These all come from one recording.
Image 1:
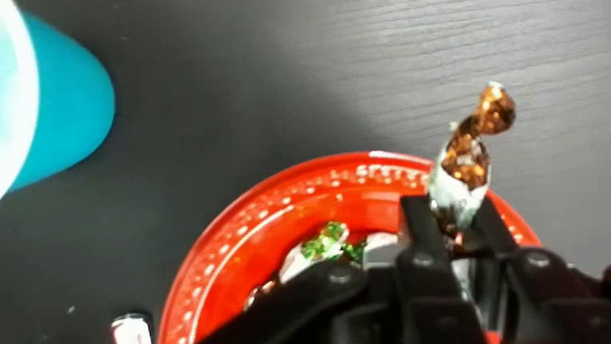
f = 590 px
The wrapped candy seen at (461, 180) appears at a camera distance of 153 mm.
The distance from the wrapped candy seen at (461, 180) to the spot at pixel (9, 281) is 243 mm.
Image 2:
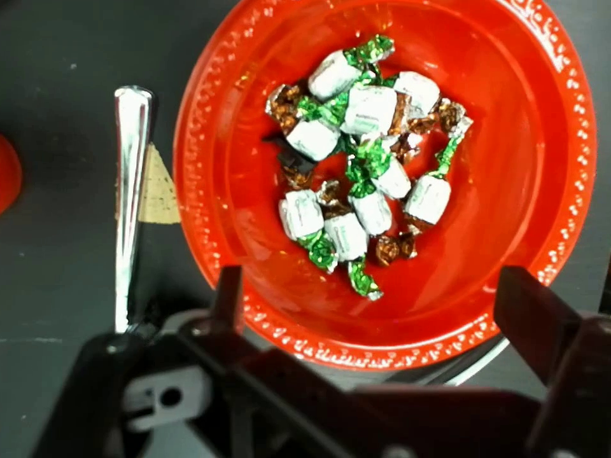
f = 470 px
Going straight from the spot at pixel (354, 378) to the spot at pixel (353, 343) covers 68 mm.
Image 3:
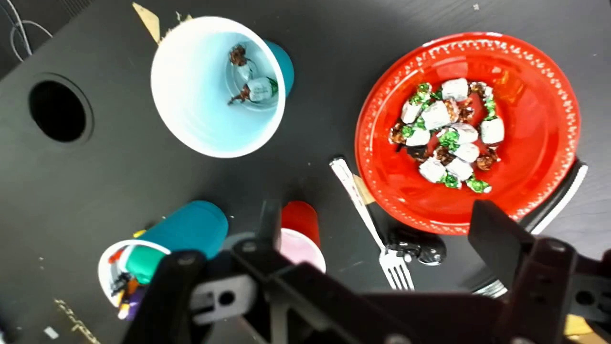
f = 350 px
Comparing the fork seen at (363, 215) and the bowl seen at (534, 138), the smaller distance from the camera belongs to the bowl.
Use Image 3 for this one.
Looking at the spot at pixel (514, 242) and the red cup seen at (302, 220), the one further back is the red cup seen at (302, 220).
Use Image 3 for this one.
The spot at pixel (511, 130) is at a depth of 319 mm.
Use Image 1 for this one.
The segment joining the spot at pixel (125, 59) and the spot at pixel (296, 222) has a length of 118 mm.
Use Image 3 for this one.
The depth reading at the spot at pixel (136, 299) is 298 mm.
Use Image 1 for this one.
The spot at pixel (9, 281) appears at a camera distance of 299 mm.
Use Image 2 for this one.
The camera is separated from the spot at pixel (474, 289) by 219 mm.
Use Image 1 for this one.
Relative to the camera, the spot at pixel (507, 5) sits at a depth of 283 mm.
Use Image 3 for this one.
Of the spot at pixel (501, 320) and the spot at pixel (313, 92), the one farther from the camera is the spot at pixel (313, 92).
